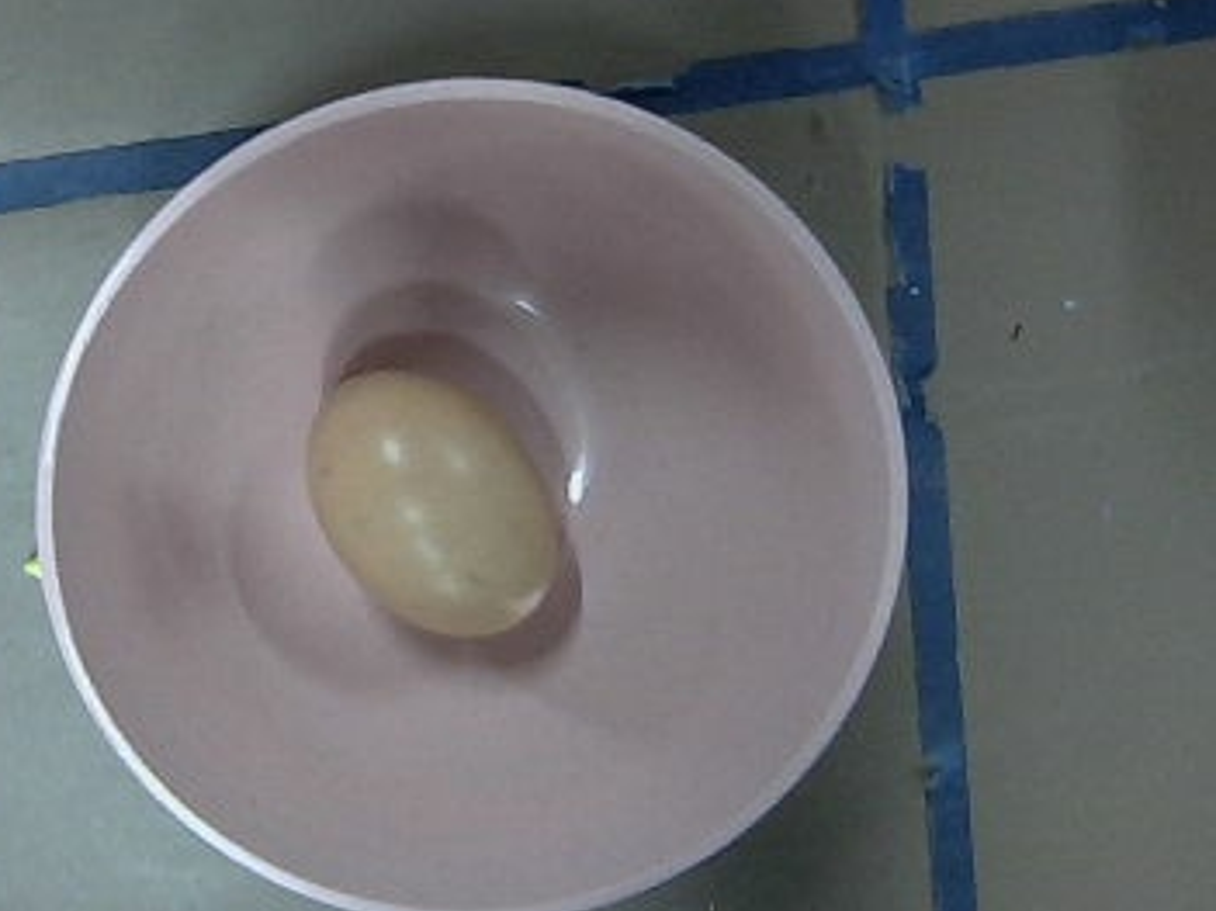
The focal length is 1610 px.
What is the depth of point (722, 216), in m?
0.273
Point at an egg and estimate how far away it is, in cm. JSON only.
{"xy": [431, 500], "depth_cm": 30.7}
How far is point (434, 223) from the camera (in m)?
0.317
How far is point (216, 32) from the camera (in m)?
0.323
